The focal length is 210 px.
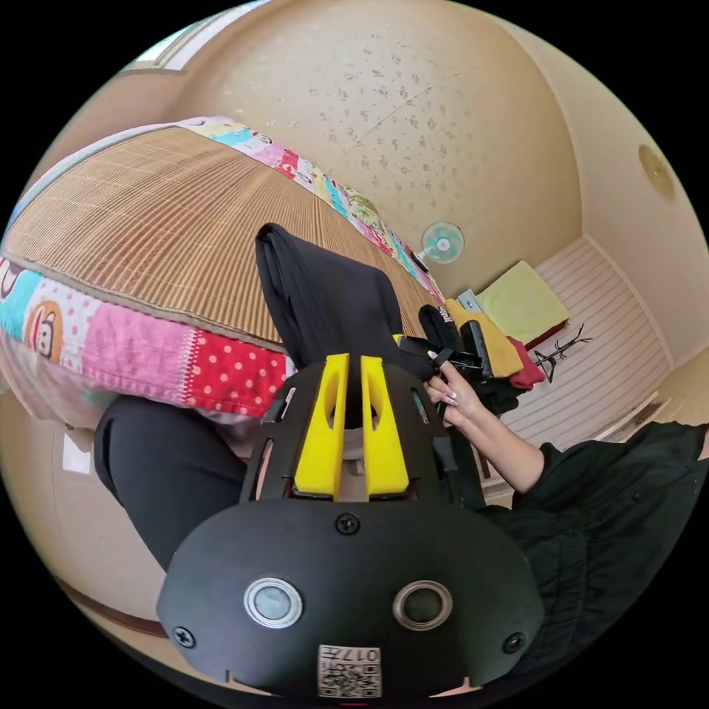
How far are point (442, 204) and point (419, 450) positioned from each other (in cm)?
210.3

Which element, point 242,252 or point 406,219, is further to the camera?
point 406,219

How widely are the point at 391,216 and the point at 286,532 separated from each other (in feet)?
6.47

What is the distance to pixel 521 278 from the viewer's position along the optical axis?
6.336ft

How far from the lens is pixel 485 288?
230.6 cm

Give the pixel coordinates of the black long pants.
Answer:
[325, 295]

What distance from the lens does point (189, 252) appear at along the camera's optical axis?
23.5cm

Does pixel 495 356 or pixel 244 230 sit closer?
pixel 244 230

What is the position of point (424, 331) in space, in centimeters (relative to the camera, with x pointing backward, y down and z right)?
(-86.2, -12.1, 27.9)

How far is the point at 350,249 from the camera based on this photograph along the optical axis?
2.353 feet

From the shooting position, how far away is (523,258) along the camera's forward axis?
1924mm

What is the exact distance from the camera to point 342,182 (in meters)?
1.25

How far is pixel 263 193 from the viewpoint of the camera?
1.550 feet

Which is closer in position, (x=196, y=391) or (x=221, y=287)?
(x=196, y=391)

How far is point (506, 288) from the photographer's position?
205.1 centimetres

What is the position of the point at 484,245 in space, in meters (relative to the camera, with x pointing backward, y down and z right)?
(-1.808, -1.229, 1.343)

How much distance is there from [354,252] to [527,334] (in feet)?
7.22

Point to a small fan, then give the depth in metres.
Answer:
(442, 241), 1.530 metres

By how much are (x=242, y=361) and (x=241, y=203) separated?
0.44 meters
